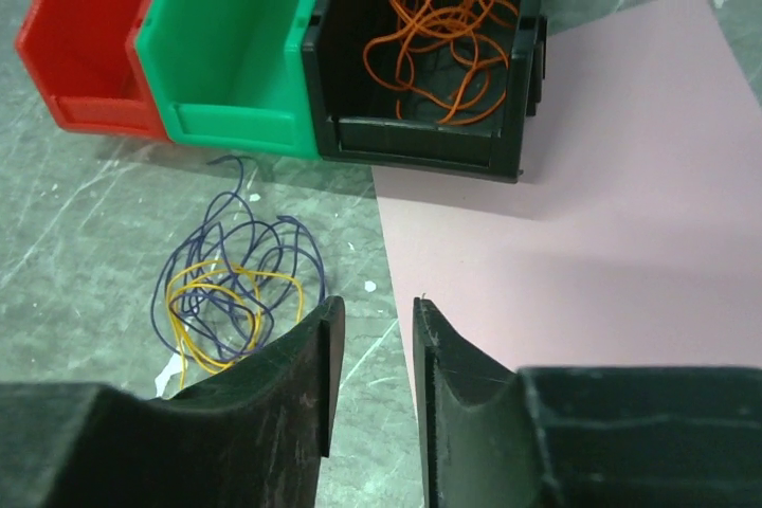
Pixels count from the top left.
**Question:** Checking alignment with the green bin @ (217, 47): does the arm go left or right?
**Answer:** Left.

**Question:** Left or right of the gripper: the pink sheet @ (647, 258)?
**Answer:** Right.

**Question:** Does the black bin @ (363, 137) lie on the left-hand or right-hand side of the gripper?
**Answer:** Left.

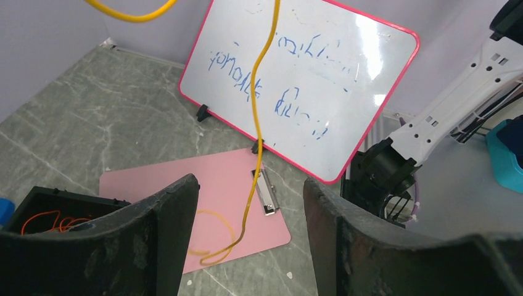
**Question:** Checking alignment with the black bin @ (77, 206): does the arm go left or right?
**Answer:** Left.

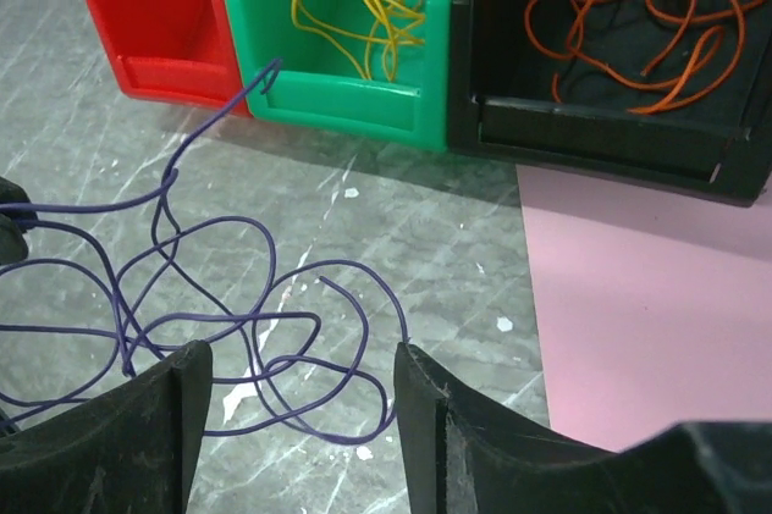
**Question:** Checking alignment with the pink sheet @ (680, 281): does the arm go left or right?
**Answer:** Right.

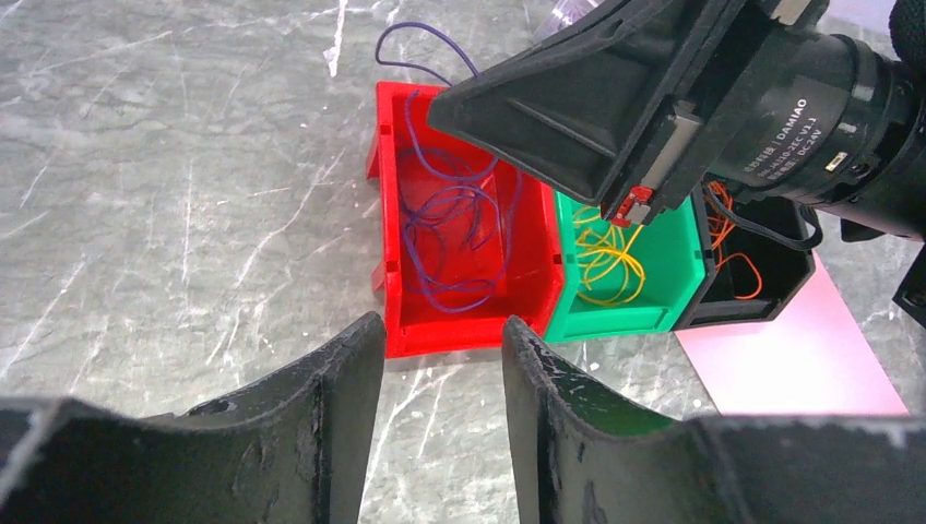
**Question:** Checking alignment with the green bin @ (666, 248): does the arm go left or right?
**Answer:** Right.

